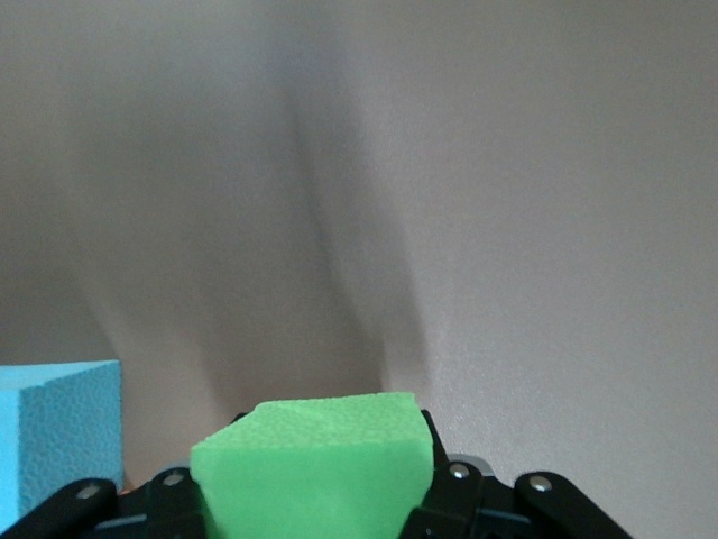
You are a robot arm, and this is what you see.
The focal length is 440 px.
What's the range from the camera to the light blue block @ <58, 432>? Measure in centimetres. ~15.9 centimetres.
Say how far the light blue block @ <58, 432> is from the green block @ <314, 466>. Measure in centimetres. ~11.8 centimetres.
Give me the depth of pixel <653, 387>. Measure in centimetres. ~19.8 centimetres.
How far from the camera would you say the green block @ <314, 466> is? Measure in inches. ~4.0 inches.
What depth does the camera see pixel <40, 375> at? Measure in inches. ~6.7 inches.
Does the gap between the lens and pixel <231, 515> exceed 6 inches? No.
